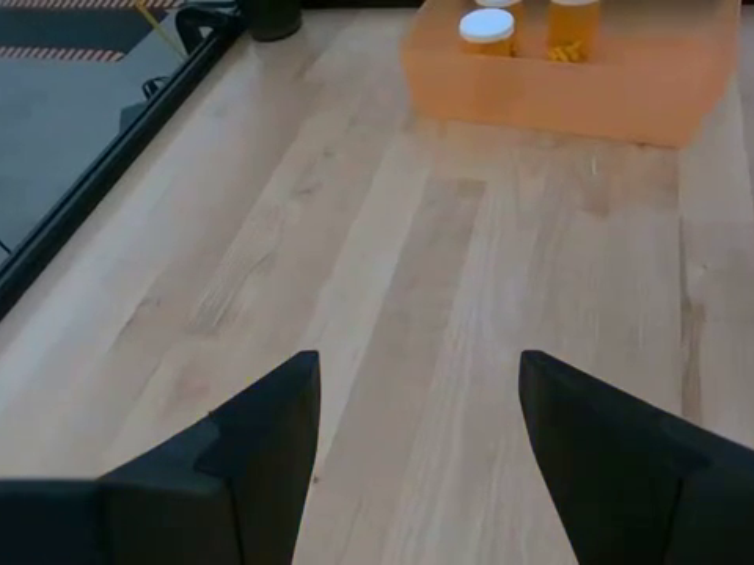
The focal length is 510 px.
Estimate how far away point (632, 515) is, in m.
0.068
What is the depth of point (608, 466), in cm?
7.3
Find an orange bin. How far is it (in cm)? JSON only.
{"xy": [640, 94], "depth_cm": 37.0}
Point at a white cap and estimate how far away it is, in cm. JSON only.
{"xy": [486, 24], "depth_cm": 42.2}
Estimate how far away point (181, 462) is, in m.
0.062
